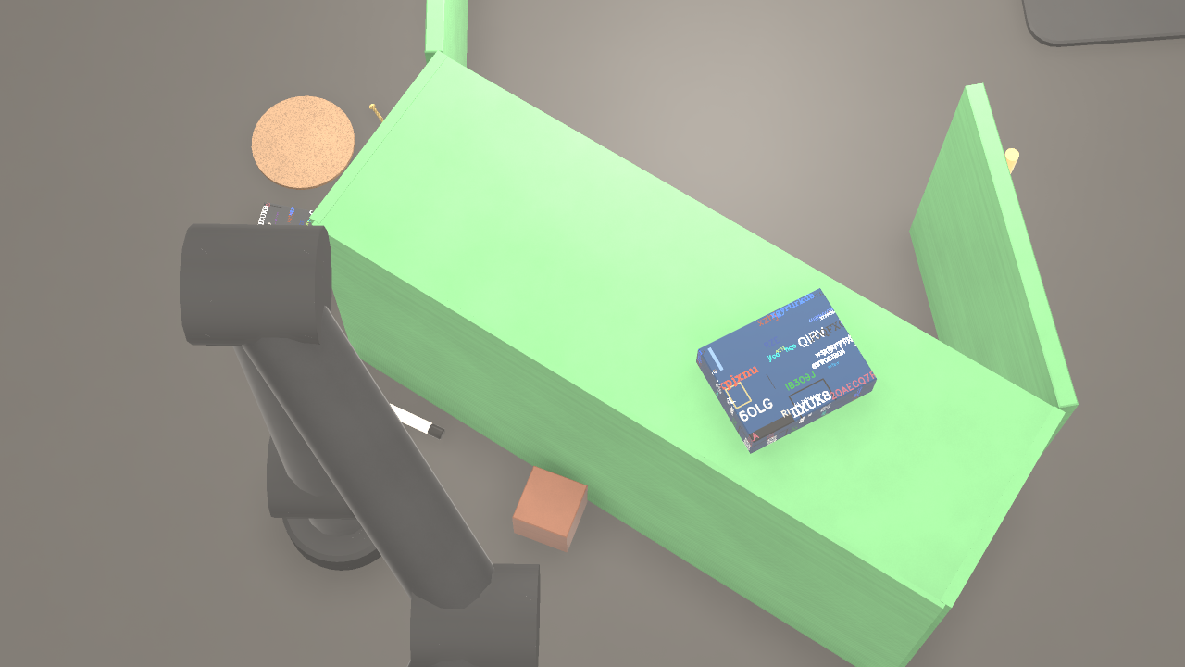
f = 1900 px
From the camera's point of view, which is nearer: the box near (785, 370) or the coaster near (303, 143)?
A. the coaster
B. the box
B
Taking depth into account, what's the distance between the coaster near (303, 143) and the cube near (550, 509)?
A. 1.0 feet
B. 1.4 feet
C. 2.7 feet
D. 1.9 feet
B
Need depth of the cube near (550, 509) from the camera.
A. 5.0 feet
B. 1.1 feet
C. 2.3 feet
A
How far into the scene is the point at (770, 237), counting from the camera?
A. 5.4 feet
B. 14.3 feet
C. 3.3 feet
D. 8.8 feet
A
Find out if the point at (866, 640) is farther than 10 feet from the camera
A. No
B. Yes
A
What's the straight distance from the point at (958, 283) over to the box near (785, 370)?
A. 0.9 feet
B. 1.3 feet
A
